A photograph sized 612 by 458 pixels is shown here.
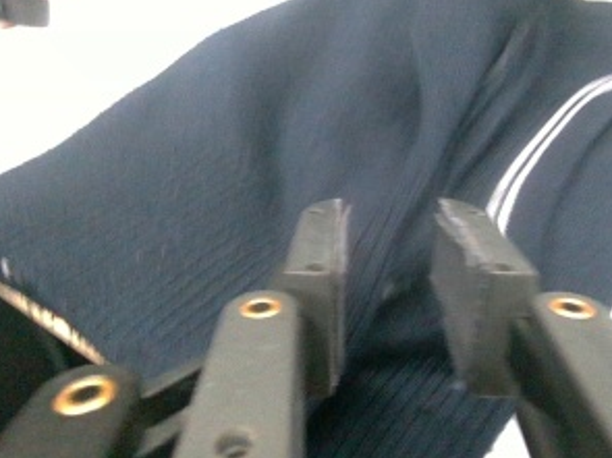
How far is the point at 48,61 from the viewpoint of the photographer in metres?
0.36

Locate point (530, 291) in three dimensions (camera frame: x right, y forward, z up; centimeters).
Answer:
(3.8, 7.3, -1.1)

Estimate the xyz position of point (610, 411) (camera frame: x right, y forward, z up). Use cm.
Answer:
(3.5, 4.8, -2.1)

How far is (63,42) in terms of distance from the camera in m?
0.38

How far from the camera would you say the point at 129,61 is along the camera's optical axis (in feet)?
1.11

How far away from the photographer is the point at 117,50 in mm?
355

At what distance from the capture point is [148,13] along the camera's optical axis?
40.6cm

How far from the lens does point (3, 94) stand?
325 mm

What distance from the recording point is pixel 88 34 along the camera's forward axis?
0.39 meters

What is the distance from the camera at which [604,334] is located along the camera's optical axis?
2.37 inches

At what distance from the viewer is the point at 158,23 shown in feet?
1.26

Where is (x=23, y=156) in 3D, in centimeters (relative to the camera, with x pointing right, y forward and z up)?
(-15.4, 26.4, 4.0)
